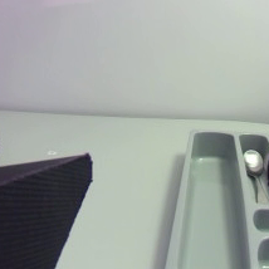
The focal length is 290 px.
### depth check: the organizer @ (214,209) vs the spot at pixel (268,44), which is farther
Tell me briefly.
the spot at pixel (268,44)

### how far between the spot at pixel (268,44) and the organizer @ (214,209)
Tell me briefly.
My estimate is 54.1 cm.

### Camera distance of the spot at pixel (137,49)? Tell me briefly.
75.9 cm from the camera.

